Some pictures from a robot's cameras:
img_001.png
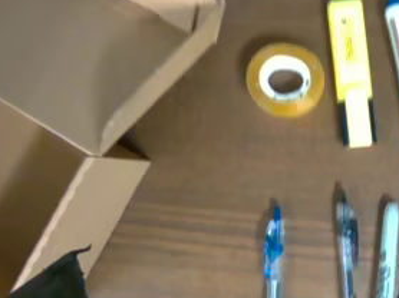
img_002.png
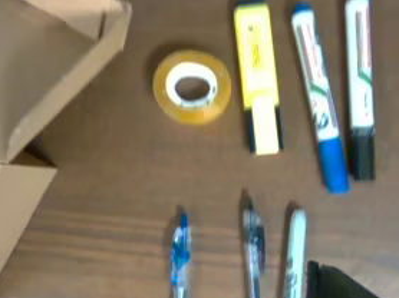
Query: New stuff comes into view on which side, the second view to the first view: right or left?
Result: left
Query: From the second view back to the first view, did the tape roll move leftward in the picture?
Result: no
